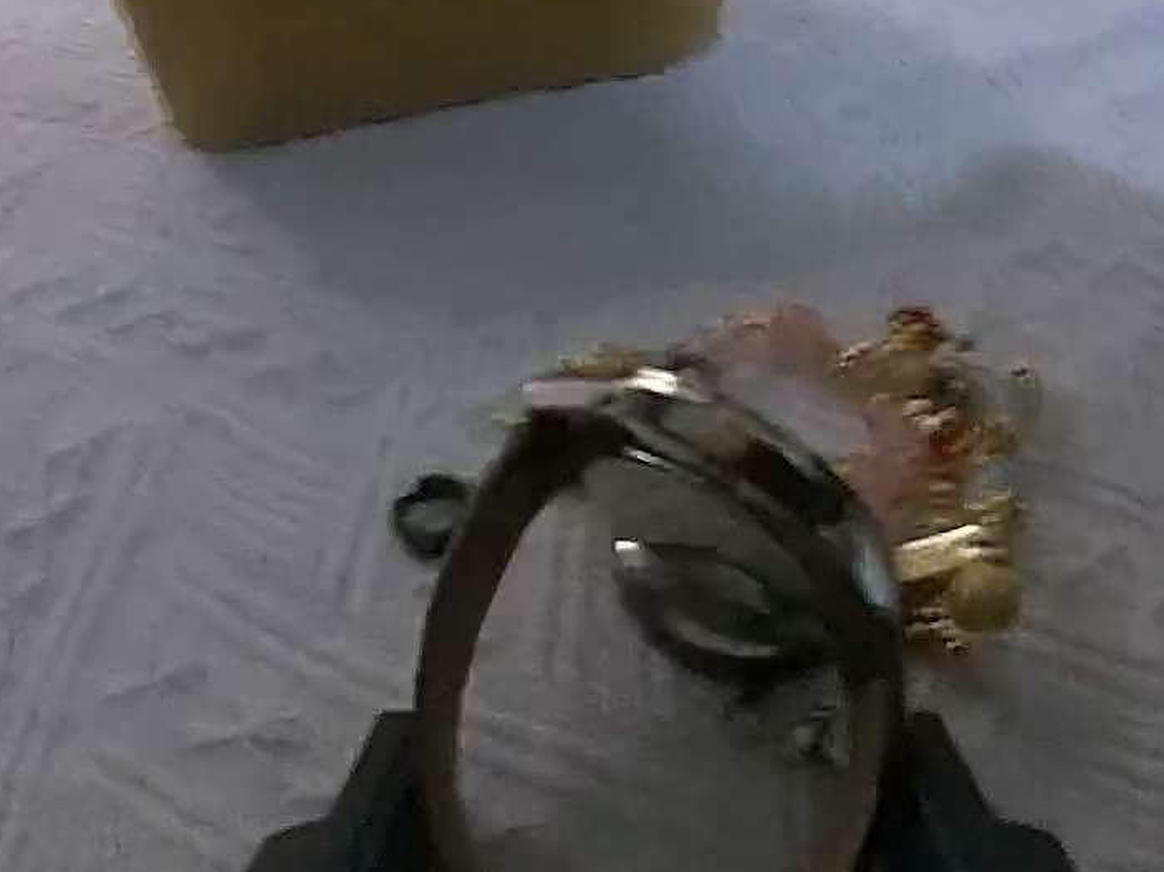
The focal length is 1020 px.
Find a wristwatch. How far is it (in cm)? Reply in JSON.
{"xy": [696, 475], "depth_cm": 10.4}
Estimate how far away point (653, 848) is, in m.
0.12
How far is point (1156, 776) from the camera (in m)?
0.13
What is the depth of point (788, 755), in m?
0.13
